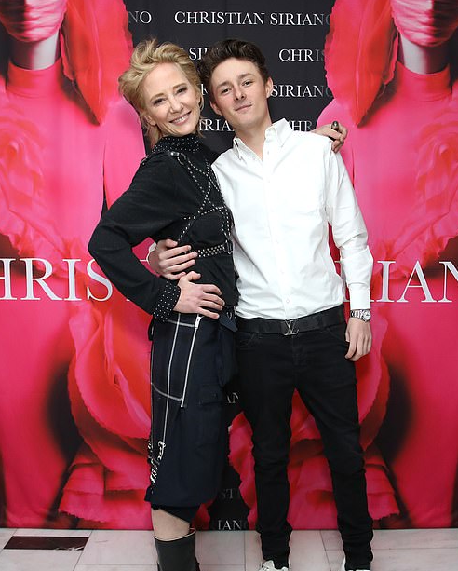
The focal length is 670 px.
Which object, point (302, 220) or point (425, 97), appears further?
point (425, 97)

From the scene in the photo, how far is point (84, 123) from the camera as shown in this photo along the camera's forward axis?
2.52m

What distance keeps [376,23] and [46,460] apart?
2118 millimetres

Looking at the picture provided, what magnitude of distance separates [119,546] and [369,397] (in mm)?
1130

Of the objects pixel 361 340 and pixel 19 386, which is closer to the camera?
pixel 361 340

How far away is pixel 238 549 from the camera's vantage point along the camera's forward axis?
8.23 feet

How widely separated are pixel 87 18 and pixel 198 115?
0.83m

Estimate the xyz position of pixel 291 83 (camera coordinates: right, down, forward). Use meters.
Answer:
(0.24, -0.76, 2.51)

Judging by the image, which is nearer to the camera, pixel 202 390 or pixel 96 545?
pixel 202 390

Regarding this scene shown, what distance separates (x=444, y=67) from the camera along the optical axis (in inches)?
98.7

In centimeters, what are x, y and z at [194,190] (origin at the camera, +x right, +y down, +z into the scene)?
(-10, -27, 189)

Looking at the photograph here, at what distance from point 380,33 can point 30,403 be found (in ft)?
6.44

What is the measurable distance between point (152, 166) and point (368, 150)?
1020 millimetres

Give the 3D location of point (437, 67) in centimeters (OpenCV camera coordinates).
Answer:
(78, -81, 251)

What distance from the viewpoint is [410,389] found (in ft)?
8.64

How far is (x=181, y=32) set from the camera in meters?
2.50

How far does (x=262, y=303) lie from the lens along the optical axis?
2097 millimetres

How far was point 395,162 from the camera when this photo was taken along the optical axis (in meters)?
2.54

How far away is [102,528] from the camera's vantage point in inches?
106

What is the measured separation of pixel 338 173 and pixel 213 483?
106 centimetres

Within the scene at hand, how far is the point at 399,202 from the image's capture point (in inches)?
100
